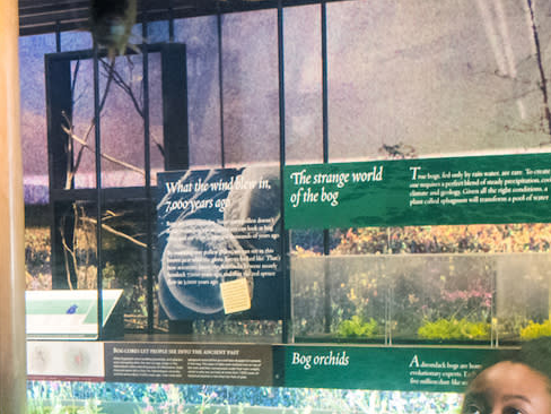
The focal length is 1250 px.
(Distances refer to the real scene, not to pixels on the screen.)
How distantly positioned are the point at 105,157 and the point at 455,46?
4.17ft

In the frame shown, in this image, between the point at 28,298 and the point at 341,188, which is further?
the point at 28,298

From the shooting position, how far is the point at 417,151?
4.13 meters

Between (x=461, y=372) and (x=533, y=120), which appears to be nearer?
(x=461, y=372)

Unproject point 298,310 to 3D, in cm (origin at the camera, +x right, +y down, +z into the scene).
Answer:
(6, 29, 351)

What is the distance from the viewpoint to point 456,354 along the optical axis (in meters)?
3.18

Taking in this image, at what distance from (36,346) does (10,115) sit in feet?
2.82

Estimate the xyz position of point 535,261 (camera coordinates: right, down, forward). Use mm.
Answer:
(649, 139, 3257)

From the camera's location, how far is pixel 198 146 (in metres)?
4.36

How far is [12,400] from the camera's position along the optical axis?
317 cm

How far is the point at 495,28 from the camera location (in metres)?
3.94

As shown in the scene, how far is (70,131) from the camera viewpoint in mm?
4406

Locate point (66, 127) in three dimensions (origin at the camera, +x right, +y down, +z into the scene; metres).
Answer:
(-0.75, -0.29, 4.42)

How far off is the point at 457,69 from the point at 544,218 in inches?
43.5

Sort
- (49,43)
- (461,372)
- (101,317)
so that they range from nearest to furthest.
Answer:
(461,372) < (101,317) < (49,43)

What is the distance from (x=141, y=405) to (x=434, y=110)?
4.36 feet

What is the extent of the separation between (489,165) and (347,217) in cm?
38

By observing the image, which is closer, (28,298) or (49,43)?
(28,298)

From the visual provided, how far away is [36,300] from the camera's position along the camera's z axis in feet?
12.6

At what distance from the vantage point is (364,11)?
13.7 ft

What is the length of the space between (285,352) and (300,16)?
1329mm

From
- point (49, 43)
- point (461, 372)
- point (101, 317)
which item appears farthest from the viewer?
point (49, 43)

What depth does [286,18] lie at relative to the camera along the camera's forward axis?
423 centimetres
